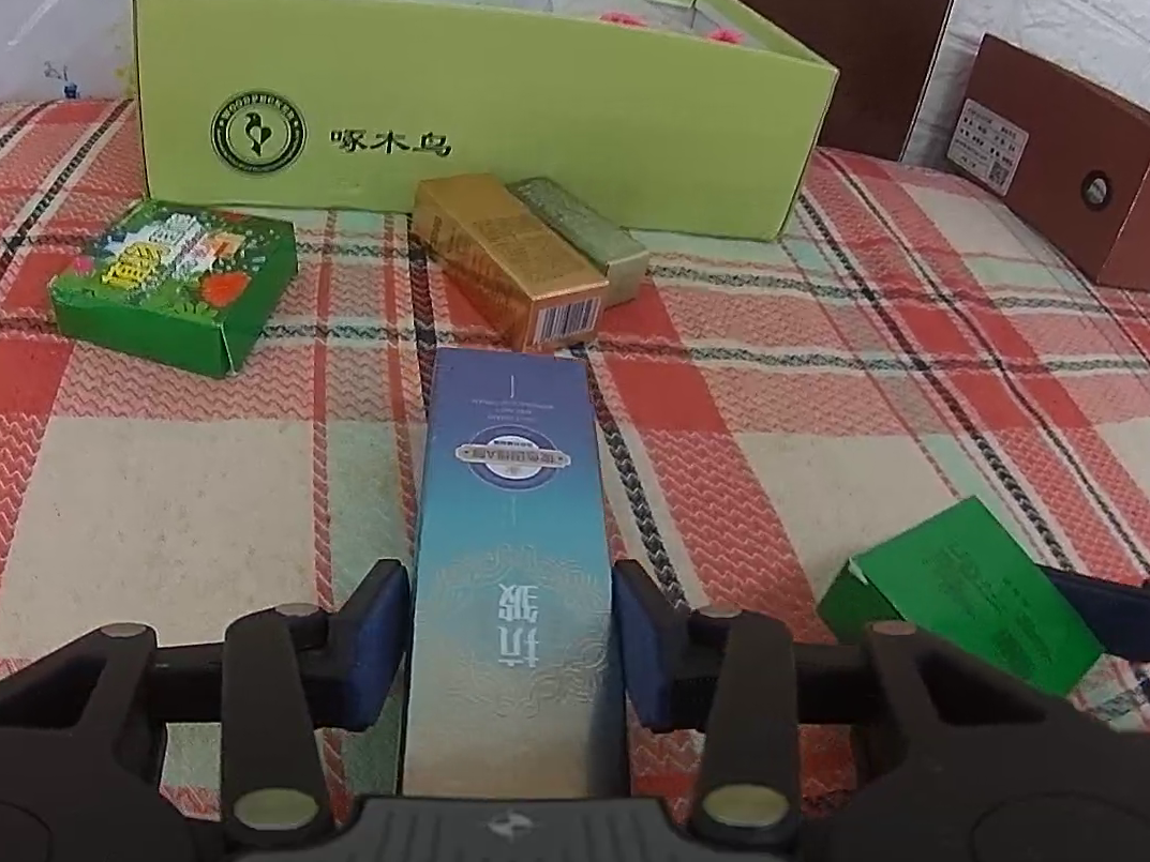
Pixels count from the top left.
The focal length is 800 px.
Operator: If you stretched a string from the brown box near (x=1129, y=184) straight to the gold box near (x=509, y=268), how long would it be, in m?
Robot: 0.406 meters.
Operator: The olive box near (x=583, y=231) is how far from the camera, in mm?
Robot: 281 millimeters.
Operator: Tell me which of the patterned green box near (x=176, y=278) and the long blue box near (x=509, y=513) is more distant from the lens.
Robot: The patterned green box.
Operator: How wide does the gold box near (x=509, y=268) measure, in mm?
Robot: 39 millimeters.
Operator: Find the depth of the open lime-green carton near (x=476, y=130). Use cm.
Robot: 29.2 centimeters.
